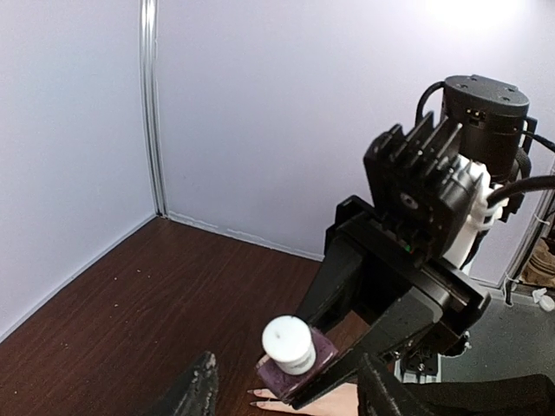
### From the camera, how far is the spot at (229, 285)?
Roughly 60.3 cm.

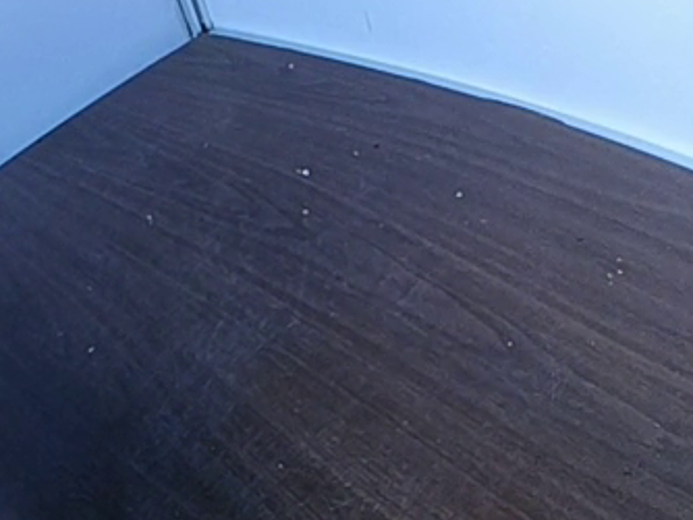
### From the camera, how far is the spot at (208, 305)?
Roughly 50.6 cm.

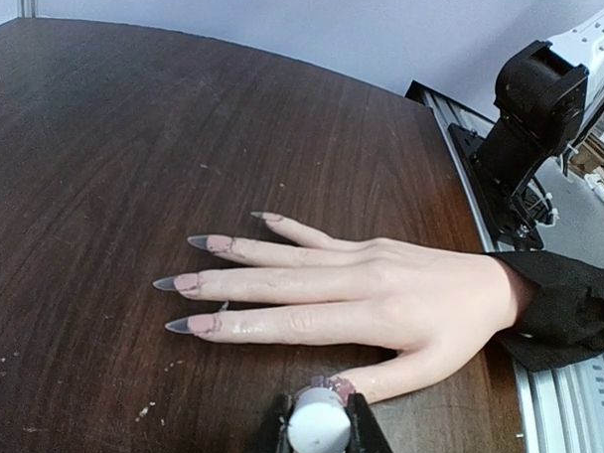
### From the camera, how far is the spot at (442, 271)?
Roughly 16.4 cm.

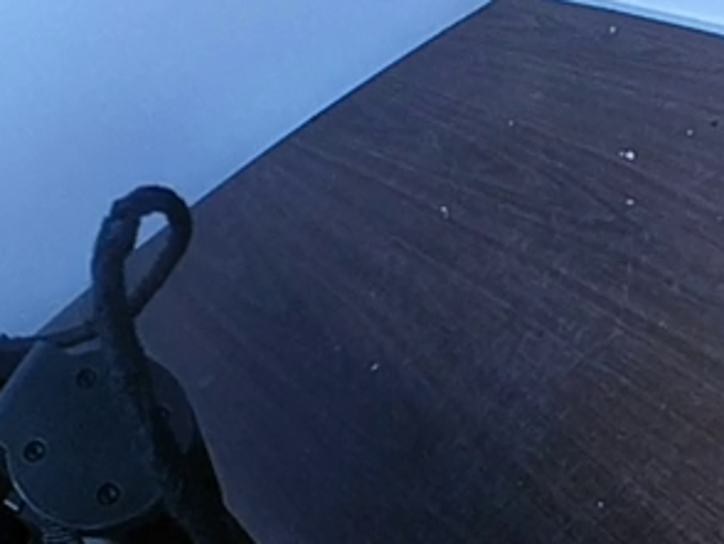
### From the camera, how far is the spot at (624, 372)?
Roughly 43.2 cm.

